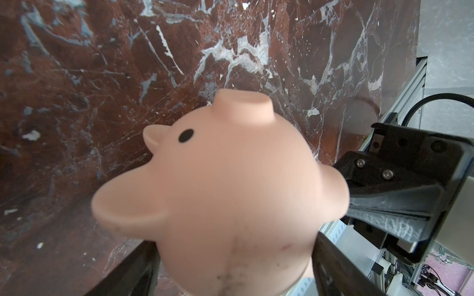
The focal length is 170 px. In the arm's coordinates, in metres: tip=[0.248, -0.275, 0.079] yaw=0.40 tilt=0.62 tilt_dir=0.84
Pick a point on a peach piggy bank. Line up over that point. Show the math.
Peach piggy bank: pixel (232, 196)
Spot straight below the gripper: (236, 241)
Gap right in the image ≈ -0.014 m
Gap up in the image ≈ 0.039 m
Image right, in the arm's axes = (cos(yaw), sin(yaw)) = (cos(0.40), sin(0.40)) = (0.921, 0.389)
Image up, in the arm's axes = (-sin(yaw), cos(yaw)) = (-0.389, 0.921)
Move = gap right * image right + gap up * image up = -0.014 * (0.921, 0.389) + 0.039 * (-0.389, 0.921) = (-0.028, 0.030) m
New position = tip + move = (0.248, -0.275) + (-0.028, 0.030) = (0.220, -0.245) m
Length of the move = sqrt((-0.028)^2 + 0.030^2) = 0.041 m
Already lined up (within 0.02 m)? 0.041 >= 0.02, so no
